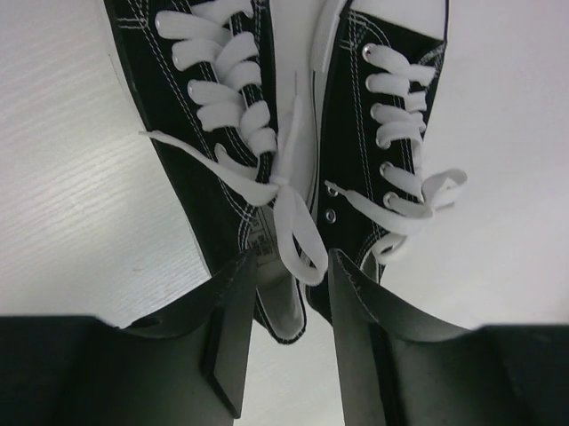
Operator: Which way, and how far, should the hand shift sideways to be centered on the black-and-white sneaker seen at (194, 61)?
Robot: Left 1.7 in
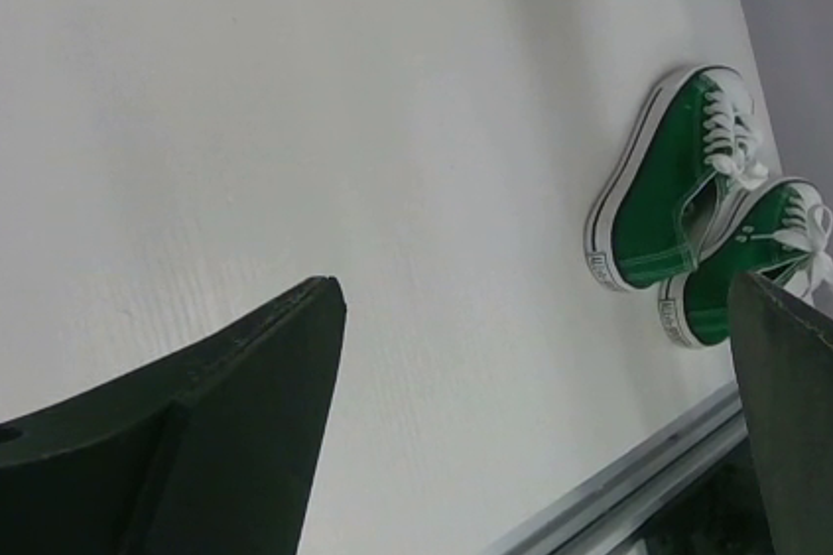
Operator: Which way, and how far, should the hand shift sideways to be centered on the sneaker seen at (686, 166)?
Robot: Right 4.5 in
